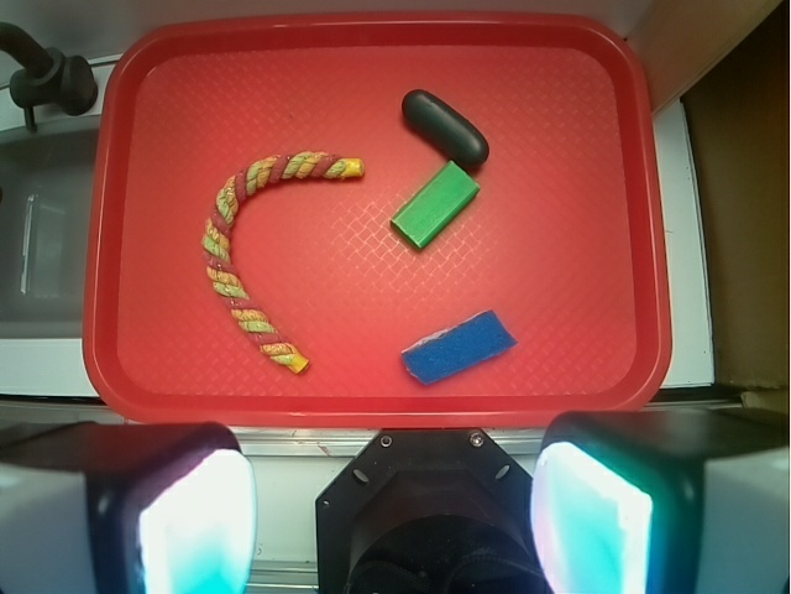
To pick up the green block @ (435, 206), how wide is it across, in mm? Approximately 30 millimetres.
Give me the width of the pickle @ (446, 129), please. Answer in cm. Roughly 2.8 centimetres.
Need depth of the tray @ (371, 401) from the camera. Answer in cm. Looks like 27.5 centimetres.
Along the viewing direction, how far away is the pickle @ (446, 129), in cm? Looks like 27.7 centimetres.
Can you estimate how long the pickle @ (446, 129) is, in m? It's 0.073 metres long.
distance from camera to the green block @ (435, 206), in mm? The camera is 278 millimetres from the green block @ (435, 206).
